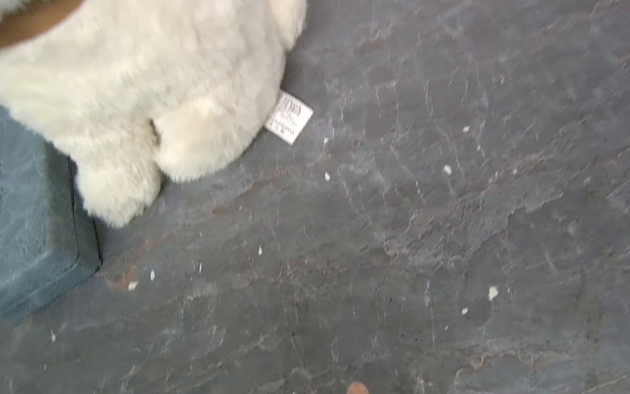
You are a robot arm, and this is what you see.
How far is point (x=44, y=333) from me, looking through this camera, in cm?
Roughly 26.2 cm.
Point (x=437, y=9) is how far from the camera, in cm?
Roughly 25.6 cm.
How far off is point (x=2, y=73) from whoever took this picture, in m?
Roughly 0.193 m.
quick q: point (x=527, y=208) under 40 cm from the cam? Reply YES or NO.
YES.
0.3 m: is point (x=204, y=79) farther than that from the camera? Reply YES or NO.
NO.
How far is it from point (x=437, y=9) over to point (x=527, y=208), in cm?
Roughly 14.5 cm.
